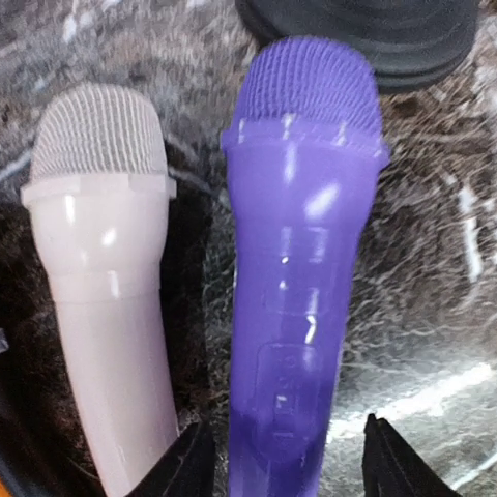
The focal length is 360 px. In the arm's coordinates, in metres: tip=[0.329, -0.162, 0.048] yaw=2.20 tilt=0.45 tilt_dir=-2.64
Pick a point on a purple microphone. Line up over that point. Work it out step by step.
Purple microphone: pixel (299, 259)
Going straight down, the gripper lands at: (289, 438)
Offset right in the image: about 0.003 m
Offset up in the image: about 0.051 m
Image right, in the arm's axes = (cos(yaw), sin(yaw)) = (cos(2.20), sin(2.20)) = (-0.589, 0.808)
Image up, in the arm's axes = (-sin(yaw), cos(yaw)) = (-0.808, -0.589)
Move = offset right * image right + offset up * image up = 0.003 * (-0.589, 0.808) + 0.051 * (-0.808, -0.589) = (-0.043, -0.028) m
New position = tip + move = (0.329, -0.162) + (-0.043, -0.028) = (0.286, -0.190) m
Length of the move = sqrt((-0.043)^2 + (-0.028)^2) = 0.051 m
Lined up before the move (within 0.02 m)? 0.051 >= 0.02, so no
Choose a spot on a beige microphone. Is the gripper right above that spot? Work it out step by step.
Beige microphone: pixel (103, 238)
Going straight down, the gripper lands at: (289, 438)
Offset right in the image: about -0.049 m
Offset up in the image: about 0.058 m
Image right, in the arm's axes = (cos(yaw), sin(yaw)) = (cos(2.20), sin(2.20)) = (-0.589, 0.808)
Image up, in the arm's axes = (-sin(yaw), cos(yaw)) = (-0.808, -0.589)
Move = offset right * image right + offset up * image up = -0.049 * (-0.589, 0.808) + 0.058 * (-0.808, -0.589) = (-0.018, -0.074) m
New position = tip + move = (0.329, -0.162) + (-0.018, -0.074) = (0.311, -0.236) m
Length of the move = sqrt((-0.018)^2 + (-0.074)^2) = 0.076 m
Lined up (within 0.02 m)? 0.076 >= 0.02, so no
